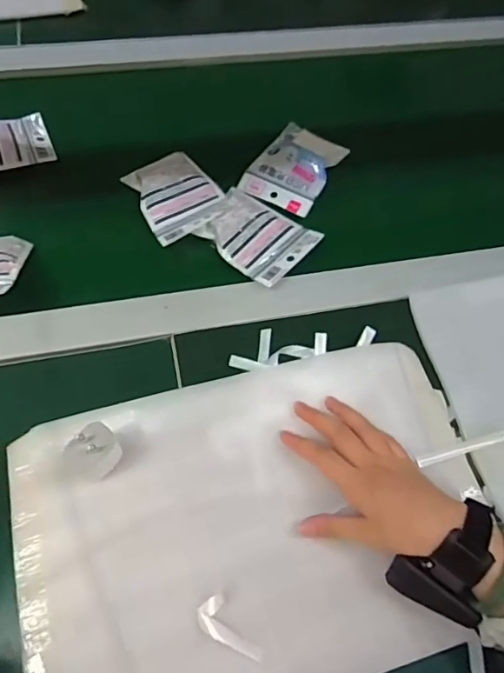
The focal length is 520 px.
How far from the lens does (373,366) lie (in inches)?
20.68

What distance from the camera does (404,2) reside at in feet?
3.345

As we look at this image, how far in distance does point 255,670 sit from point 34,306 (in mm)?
421

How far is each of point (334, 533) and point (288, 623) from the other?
3.42 inches

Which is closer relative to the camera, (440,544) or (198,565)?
(440,544)

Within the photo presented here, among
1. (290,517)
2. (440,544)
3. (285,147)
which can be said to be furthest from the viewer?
(285,147)

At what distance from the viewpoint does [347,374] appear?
0.526 metres

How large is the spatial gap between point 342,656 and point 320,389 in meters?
0.228

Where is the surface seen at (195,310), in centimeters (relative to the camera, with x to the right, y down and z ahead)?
(-6.0, -2.7, 54.9)

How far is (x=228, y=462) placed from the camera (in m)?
0.474

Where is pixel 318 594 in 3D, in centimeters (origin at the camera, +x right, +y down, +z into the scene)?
(5.6, 21.8, 44.0)

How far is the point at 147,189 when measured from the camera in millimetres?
610

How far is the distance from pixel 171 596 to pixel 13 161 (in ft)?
1.719

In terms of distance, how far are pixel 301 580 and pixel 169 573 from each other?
116mm

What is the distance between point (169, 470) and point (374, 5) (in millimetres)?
995

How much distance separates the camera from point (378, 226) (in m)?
0.623

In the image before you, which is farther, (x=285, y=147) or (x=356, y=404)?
(x=285, y=147)

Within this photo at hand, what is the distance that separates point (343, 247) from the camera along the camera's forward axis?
66.5cm

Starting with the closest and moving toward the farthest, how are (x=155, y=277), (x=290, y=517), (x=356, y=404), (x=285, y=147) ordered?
(x=290, y=517), (x=356, y=404), (x=155, y=277), (x=285, y=147)

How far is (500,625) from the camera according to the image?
378 millimetres

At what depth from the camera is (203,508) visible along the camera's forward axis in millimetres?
471

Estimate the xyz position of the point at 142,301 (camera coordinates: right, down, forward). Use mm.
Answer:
(-117, -37, 553)

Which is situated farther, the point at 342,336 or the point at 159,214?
the point at 159,214
